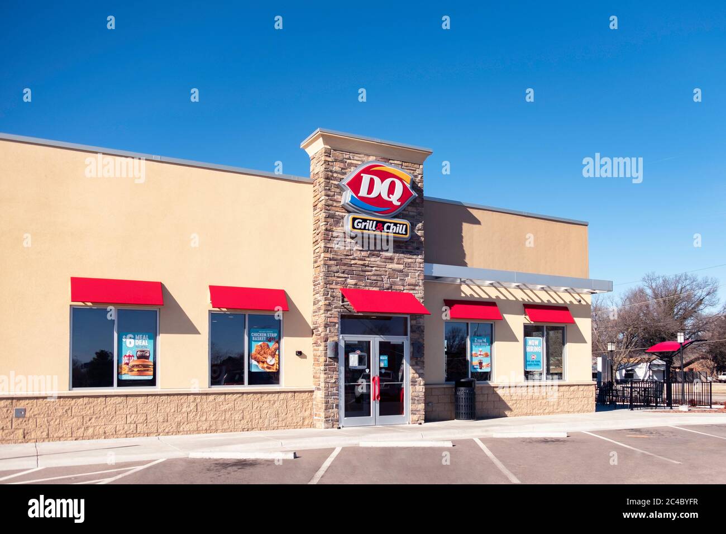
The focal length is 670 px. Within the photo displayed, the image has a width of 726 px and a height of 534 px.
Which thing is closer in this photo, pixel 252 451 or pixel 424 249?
pixel 252 451

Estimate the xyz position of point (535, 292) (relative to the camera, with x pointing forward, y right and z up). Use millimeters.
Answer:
(21328, 5534, -831)

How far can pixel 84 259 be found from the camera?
1477cm

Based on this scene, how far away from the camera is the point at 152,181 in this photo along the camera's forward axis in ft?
51.5

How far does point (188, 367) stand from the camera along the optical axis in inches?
615

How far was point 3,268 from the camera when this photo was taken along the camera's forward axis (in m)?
13.9

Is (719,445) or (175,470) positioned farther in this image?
(719,445)

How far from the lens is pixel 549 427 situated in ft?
56.7

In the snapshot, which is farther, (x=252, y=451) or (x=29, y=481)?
(x=252, y=451)

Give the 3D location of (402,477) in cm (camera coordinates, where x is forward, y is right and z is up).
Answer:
(1055, 63, -333)

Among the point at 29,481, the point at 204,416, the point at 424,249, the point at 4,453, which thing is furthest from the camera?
the point at 424,249

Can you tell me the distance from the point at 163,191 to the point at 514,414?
39.5ft

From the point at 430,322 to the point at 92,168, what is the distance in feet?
31.9

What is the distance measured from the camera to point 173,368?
15.4 metres

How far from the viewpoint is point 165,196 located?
15789 mm

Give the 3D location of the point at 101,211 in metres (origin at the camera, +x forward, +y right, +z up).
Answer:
(15.05, -5.90, 1.26)

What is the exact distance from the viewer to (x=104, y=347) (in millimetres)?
14867

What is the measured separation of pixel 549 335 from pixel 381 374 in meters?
6.92

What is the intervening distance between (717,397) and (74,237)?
37.4 m

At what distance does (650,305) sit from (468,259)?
42.4m

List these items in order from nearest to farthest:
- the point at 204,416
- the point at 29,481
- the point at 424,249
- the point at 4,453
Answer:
the point at 29,481, the point at 4,453, the point at 204,416, the point at 424,249

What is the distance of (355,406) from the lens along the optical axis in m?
17.1
